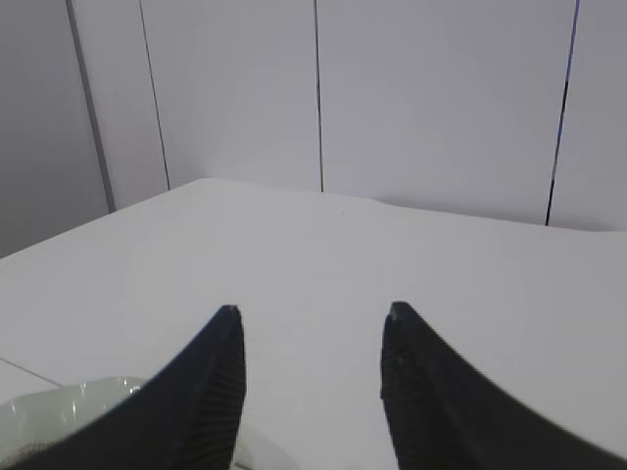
**Depth check: which is nearer the camera, the point at 361,184 or the point at 477,128?**
The point at 477,128.

**Kindly provide the distance between the point at 186,140 and the point at 477,128.**
0.589 meters.

**Which is nearer in depth, the point at 186,140 or the point at 37,277?**
The point at 37,277.

**Measure the straight-line distance from the point at 20,228 to the point at 335,229.**
0.682 meters.

**Now determine: the point at 20,228 or the point at 335,229, which is farther from the camera?**
The point at 20,228.

**How far apart are the point at 244,105 and the point at 37,277 in real space, point to point?**
0.468 meters.

**What distance separates the point at 244,105 from the camera?**
0.924 meters.

